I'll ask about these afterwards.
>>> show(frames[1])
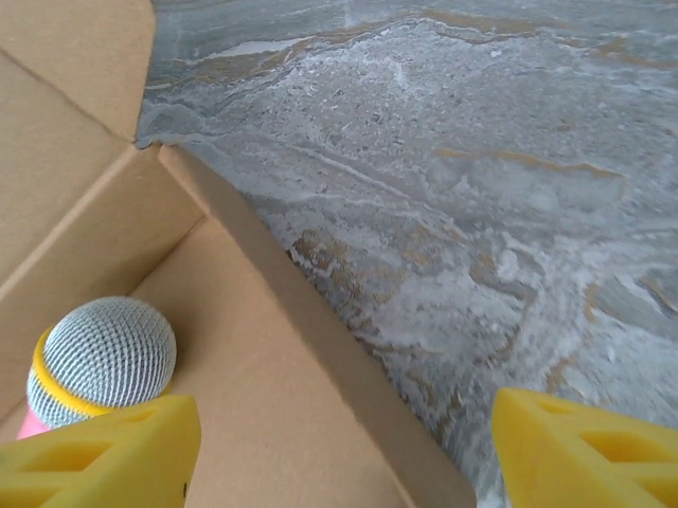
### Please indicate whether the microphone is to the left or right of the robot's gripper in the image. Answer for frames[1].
left

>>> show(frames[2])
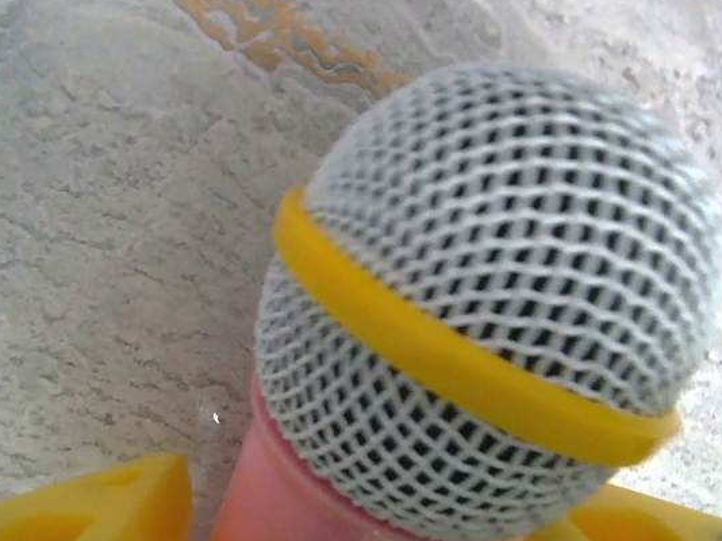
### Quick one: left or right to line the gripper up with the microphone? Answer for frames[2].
right

